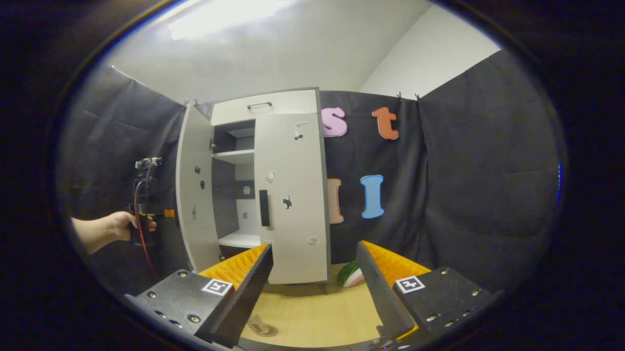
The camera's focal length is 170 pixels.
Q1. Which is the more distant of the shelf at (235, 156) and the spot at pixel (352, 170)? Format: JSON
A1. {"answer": "spot at pixel (352, 170)"}

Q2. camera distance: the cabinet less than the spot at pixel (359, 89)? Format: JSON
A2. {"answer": true}

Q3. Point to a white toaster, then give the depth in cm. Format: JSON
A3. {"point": null, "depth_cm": null}

